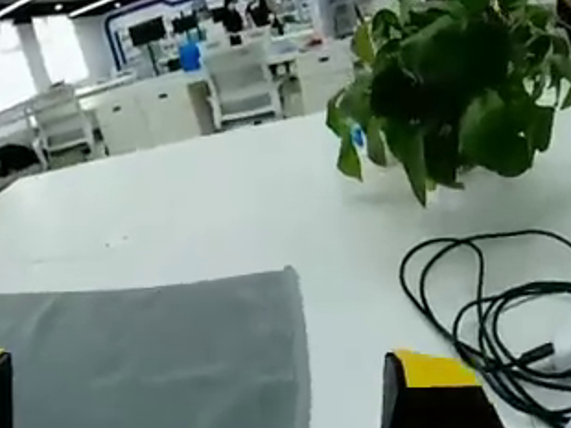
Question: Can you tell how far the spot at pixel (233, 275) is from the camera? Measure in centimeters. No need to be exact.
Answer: 50

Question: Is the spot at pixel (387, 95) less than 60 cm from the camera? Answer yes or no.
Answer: Yes

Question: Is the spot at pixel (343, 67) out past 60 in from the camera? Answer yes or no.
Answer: Yes

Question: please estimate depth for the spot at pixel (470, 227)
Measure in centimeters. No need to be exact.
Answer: 49

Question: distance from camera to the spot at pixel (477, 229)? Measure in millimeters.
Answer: 482

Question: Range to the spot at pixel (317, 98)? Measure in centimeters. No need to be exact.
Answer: 272

